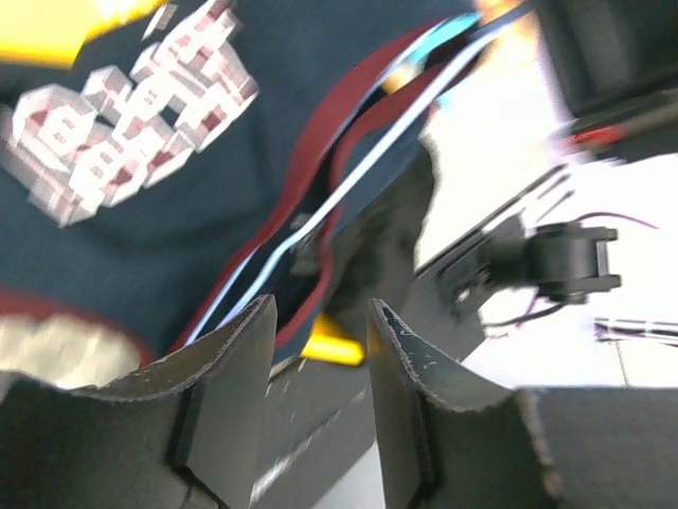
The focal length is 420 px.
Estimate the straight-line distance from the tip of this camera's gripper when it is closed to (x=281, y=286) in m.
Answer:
0.171

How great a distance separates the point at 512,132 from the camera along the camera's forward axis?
0.609m

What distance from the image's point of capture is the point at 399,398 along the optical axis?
0.074 metres

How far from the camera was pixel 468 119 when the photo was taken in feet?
1.789

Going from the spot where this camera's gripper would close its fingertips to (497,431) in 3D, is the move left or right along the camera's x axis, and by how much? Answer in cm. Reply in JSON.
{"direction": "right", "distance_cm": 2.0}

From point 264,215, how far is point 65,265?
0.378 ft

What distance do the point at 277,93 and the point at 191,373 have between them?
0.215 meters

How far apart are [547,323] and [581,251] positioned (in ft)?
0.822

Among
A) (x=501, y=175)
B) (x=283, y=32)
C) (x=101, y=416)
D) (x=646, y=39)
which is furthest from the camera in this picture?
(x=501, y=175)

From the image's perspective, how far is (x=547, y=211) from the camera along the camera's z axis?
654mm

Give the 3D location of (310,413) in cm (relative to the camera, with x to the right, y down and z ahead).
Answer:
(-2.4, 13.8, 36.7)

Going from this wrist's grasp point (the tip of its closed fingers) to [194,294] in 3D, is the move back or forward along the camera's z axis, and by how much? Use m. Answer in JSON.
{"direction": "forward", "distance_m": 0.081}

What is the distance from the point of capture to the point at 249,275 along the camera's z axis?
241mm

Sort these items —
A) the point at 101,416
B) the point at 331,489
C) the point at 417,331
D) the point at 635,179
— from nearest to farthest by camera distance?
the point at 101,416 < the point at 331,489 < the point at 417,331 < the point at 635,179

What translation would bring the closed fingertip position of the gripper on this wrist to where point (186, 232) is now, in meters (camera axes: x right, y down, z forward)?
(-0.077, -0.031, 0.078)

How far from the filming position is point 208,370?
8.0cm

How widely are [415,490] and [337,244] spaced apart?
0.918ft

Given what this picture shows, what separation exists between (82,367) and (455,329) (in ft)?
1.250

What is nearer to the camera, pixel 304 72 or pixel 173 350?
pixel 173 350

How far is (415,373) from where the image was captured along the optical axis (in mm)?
81

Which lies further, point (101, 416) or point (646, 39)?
point (646, 39)

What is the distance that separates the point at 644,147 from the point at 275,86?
19.4cm

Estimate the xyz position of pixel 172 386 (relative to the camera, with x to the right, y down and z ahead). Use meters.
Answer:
(-0.028, 0.022, 0.070)

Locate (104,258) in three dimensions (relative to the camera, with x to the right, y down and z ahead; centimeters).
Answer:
(-10.8, 0.0, 19.0)

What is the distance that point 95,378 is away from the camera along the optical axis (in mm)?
272

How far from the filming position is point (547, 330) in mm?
629

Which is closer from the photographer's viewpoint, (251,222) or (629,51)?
(629,51)
